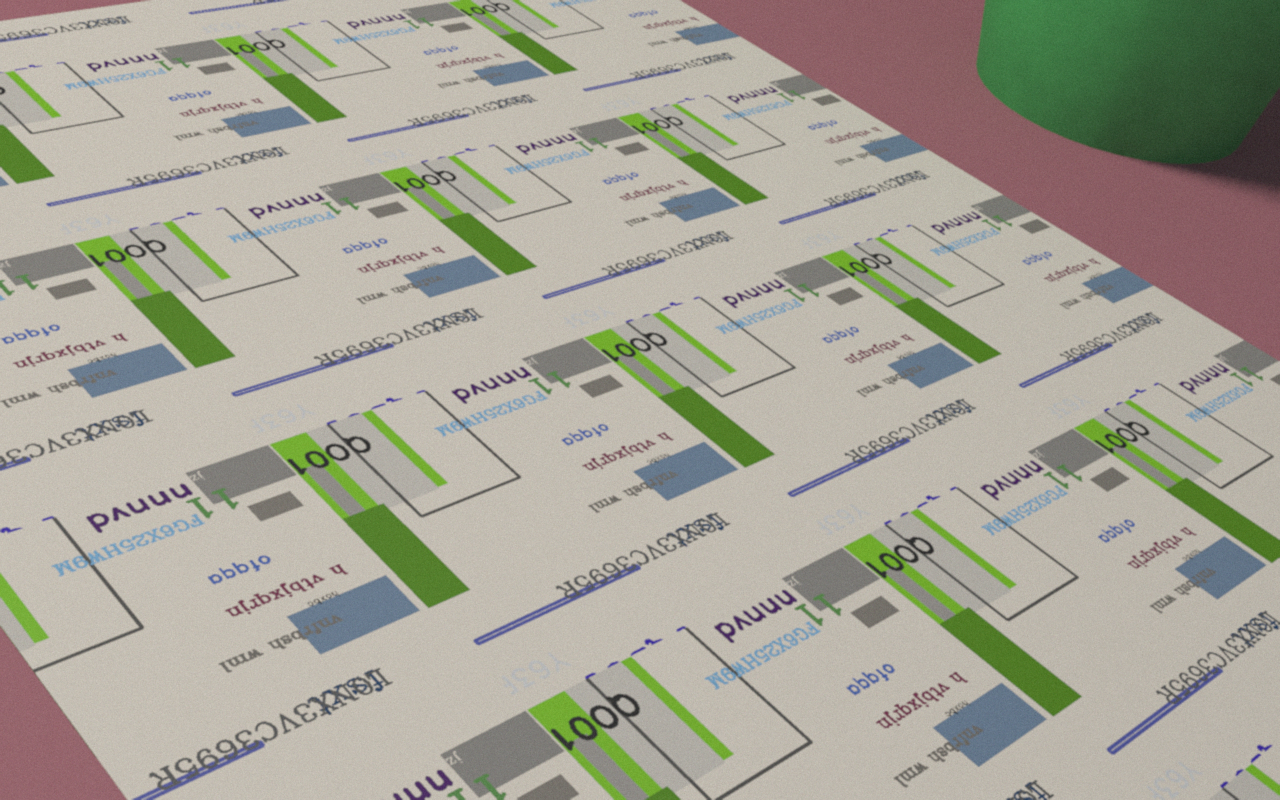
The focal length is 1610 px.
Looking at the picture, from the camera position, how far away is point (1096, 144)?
34.7cm

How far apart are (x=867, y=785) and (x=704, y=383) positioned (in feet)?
0.257

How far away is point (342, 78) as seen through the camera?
308 mm

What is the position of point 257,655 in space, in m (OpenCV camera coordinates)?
(-0.044, 0.030, 0.186)

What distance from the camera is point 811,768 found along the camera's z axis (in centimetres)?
18.8

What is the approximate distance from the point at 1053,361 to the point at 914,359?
0.085ft

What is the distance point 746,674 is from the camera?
0.198 m

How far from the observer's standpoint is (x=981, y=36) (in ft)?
1.204

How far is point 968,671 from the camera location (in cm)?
20.6

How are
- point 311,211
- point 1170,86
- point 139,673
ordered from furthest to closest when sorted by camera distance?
point 1170,86 > point 311,211 > point 139,673

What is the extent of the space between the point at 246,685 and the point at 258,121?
136 millimetres

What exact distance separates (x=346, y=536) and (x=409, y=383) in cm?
3.5

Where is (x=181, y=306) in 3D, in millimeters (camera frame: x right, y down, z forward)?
(-68, -14, 239)

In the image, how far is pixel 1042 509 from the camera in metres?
0.237

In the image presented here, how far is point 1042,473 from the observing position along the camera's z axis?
0.804 feet

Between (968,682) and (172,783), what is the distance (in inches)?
3.84

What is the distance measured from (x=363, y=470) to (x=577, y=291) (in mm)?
60

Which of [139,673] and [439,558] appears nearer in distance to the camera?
[139,673]

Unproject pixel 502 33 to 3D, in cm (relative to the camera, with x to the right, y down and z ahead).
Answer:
(-2.9, -7.7, 33.8)

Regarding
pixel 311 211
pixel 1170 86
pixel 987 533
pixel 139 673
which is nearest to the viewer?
pixel 139 673

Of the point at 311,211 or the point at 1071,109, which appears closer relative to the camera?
the point at 311,211

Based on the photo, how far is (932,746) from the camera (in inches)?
7.65

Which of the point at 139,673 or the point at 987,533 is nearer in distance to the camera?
the point at 139,673
